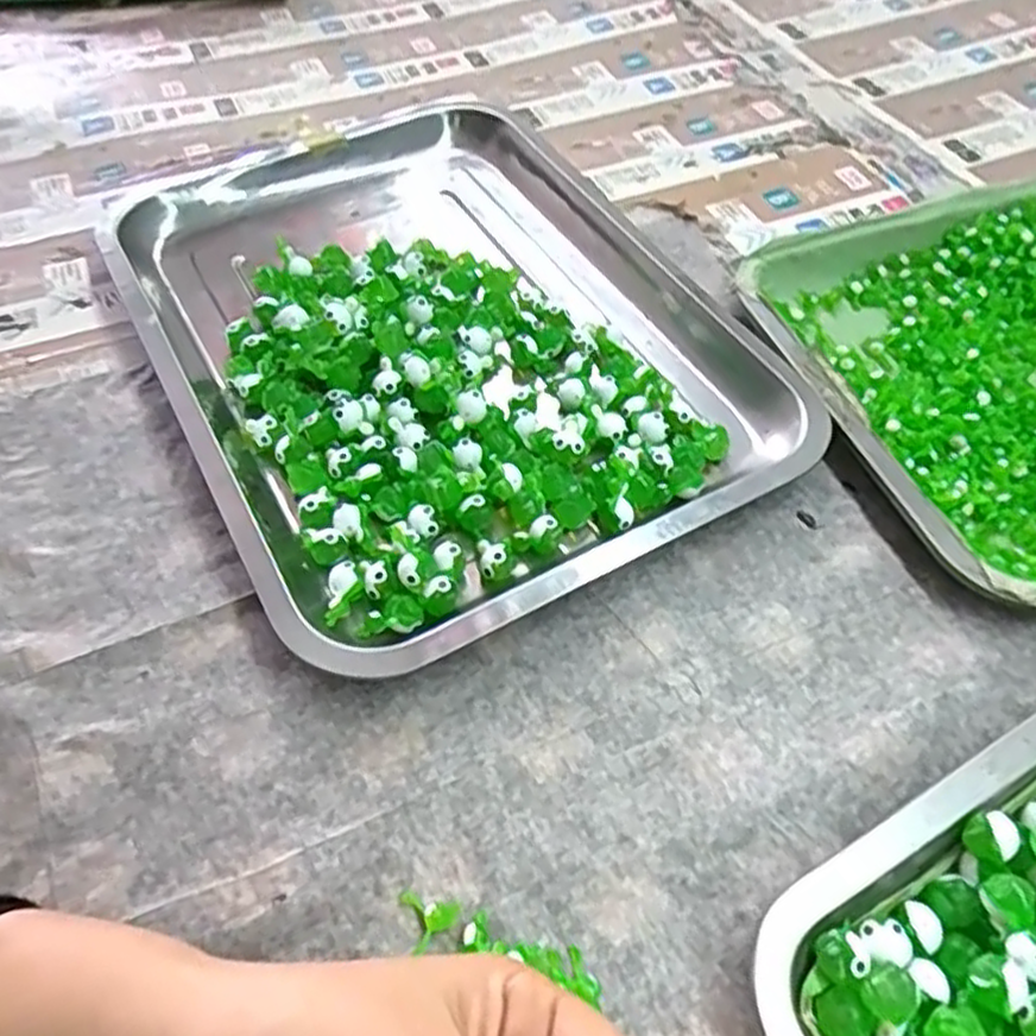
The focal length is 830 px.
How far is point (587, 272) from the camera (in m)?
0.415
